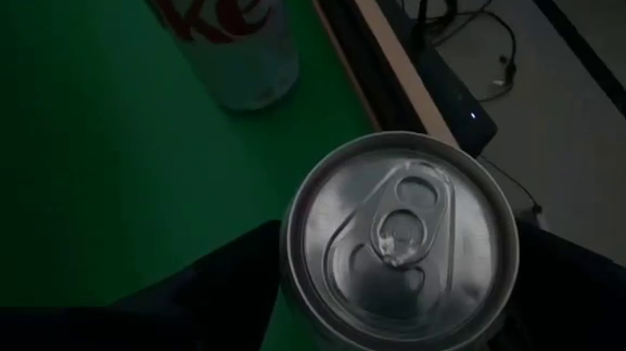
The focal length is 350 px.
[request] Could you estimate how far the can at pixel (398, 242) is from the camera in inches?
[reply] About 3.2 in
